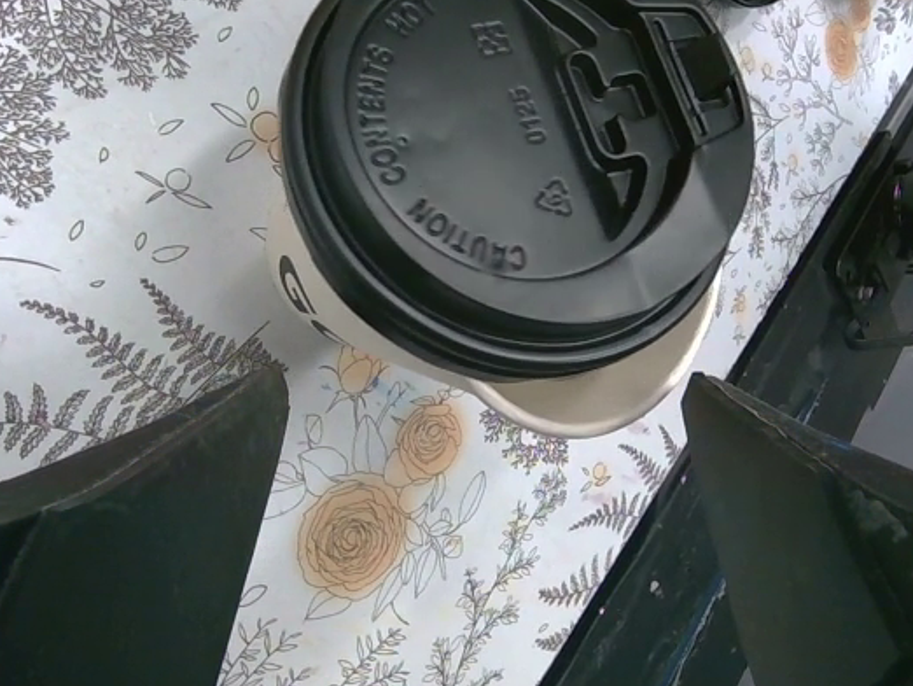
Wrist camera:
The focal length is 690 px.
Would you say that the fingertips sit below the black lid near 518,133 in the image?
yes
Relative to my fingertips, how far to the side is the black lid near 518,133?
0.006 m right
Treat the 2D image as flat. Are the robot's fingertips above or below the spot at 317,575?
above
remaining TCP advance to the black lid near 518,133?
0.015 m
